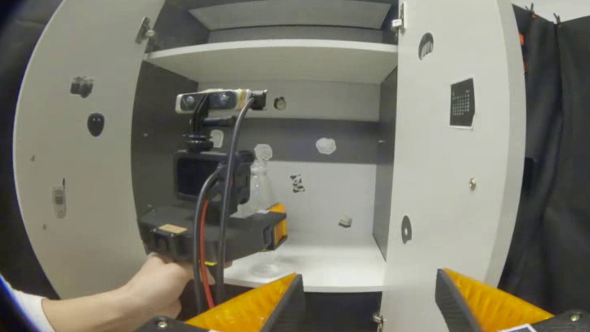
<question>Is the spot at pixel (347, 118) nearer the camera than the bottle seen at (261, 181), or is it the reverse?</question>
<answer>The bottle seen at (261, 181).</answer>
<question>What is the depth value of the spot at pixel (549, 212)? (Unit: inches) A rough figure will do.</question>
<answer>Around 23 in.</answer>
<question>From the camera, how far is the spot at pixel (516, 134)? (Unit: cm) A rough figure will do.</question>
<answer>Around 11 cm.</answer>
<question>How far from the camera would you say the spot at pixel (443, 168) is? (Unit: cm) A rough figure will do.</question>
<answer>Around 20 cm.</answer>
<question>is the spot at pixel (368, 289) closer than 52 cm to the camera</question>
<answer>Yes.</answer>
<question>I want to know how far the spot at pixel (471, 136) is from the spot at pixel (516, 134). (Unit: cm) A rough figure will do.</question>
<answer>Around 5 cm.</answer>
